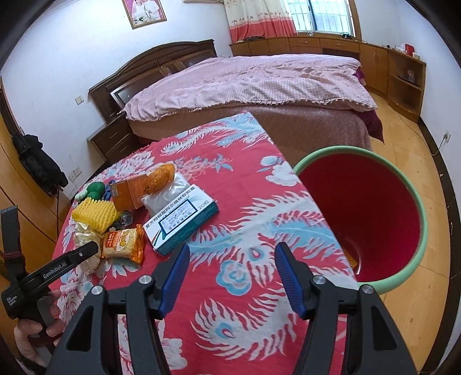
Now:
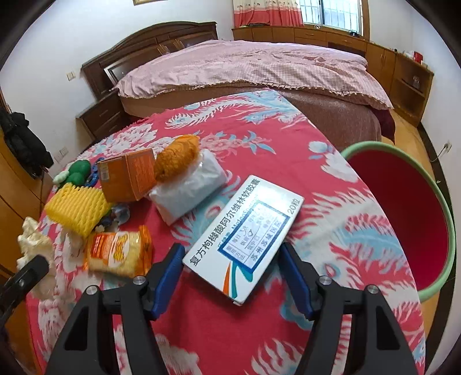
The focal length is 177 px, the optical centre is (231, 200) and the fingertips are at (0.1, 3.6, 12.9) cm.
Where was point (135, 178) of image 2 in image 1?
[134, 194]
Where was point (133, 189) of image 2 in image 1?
[133, 201]
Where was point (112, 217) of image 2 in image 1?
[120, 222]
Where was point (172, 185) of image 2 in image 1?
[155, 195]
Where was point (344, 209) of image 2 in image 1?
[276, 208]
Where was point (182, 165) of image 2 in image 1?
[160, 182]
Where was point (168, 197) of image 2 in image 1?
[152, 201]
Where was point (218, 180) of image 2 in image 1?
[183, 189]
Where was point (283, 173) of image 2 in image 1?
[233, 184]
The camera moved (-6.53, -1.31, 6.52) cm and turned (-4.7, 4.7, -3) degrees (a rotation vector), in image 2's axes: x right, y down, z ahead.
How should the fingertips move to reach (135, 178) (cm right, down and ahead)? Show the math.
Match in image 1: (134, 194)
Lens distortion: too large to triangulate
Depth by eye ~ 14.1 cm
Right of the camera ~ -8.6 cm
Down from the camera ~ -1.9 cm
From the fingertips = (right, down, depth) - fingertips = (-8.6, -1.9, 14.1) - (0.1, 3.6, 12.9) = (-8.7, -5.5, 1.2) cm
Would the fingertips close on that exact spot? no
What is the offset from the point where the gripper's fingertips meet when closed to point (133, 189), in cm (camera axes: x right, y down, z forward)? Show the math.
Match in image 1: (133, 201)
Lens distortion: too large to triangulate
Depth by eye ~ 14.0 cm
Right of the camera ~ -8.7 cm
Down from the camera ~ -1.0 cm
From the fingertips = (right, down, depth) - fingertips = (-8.7, -1.0, 14.0) - (0.1, 3.6, 12.9) = (-8.8, -4.6, 1.1) cm
Would the fingertips close on that exact spot? no
